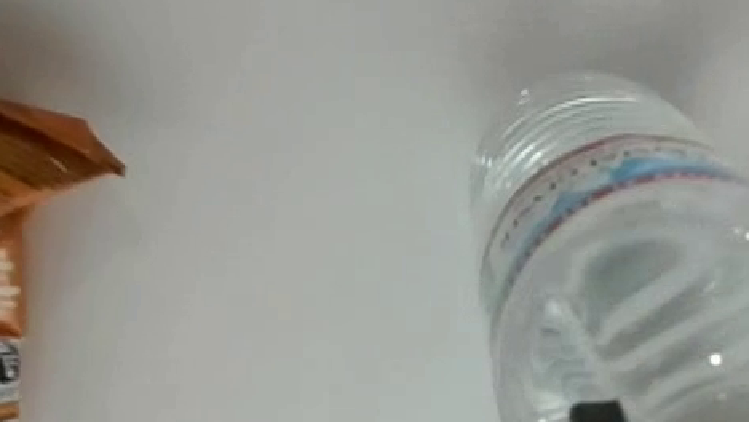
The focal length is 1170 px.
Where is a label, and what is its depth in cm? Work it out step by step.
Position in the image: (631, 159)
Edge pixels: (483, 261), (698, 144)
Apparent size = sqrt((698 - 483)^2 + (261 - 144)^2) = 245 px
Actual size: about 4.5 cm
Depth = focal length * actual size / apparent size = 1170 * 4.5 / 245 = 21.5 cm
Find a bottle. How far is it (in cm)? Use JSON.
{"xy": [660, 283], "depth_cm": 17.6}
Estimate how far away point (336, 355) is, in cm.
35.9
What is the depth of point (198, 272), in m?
0.35
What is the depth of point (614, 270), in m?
0.18
